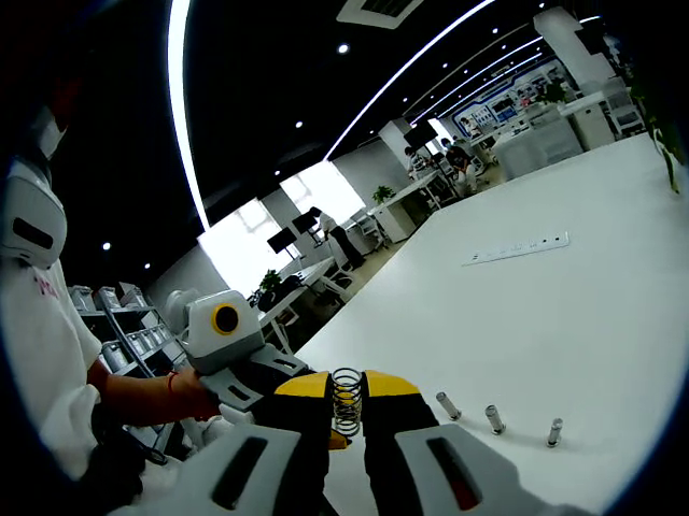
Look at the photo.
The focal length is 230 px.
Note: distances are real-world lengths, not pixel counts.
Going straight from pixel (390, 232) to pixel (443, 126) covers 4.39 m.
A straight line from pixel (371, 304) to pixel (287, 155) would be 4.56 m long.
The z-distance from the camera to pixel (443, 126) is 5.52 m.
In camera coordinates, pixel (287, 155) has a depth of 4.30 m.
